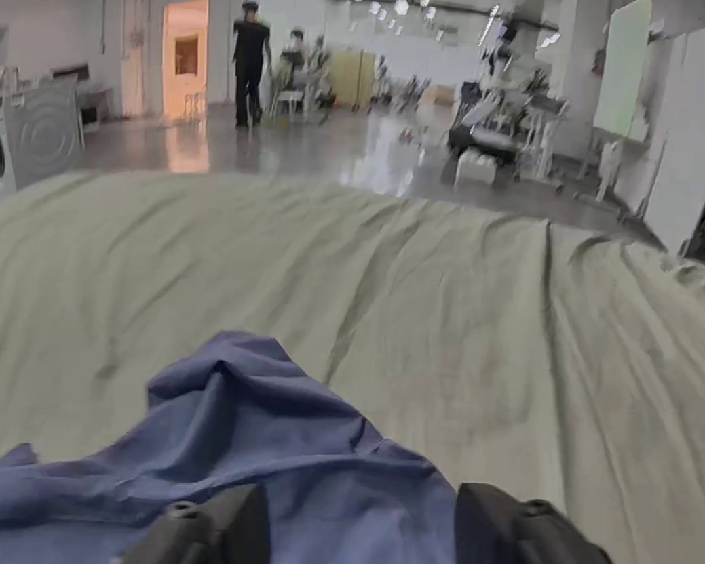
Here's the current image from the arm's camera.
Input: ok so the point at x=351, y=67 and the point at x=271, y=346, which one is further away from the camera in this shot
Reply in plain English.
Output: The farther one is the point at x=351, y=67.
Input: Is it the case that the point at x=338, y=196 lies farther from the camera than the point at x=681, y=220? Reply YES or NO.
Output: NO
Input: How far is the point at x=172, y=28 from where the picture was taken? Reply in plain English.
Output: Maybe 5.9 m.
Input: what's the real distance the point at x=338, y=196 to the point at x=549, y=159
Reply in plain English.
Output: Close to 3.6 m.
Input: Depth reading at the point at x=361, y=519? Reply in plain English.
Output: Looks like 0.2 m.
